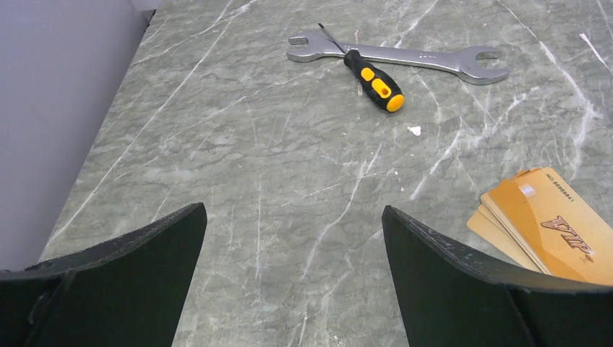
Input: Who is nearer to the camera, the point at (x=238, y=99) or the point at (x=100, y=316)?
Output: the point at (x=100, y=316)
Input: Who is nearer to the camera, the point at (x=60, y=129) or the point at (x=557, y=148)?
Output: the point at (x=557, y=148)
Input: Find the depth of the point at (x=121, y=198).
Output: 28.4 centimetres
Input: What distance is the point at (x=454, y=141) from the camera at?
Output: 26.7 centimetres
Input: Can you tell how far the point at (x=303, y=189) is from the camera?
Output: 26.3 centimetres
Input: how far is the point at (x=454, y=141) from the point at (x=303, y=189) in real life
Output: 13.6 centimetres
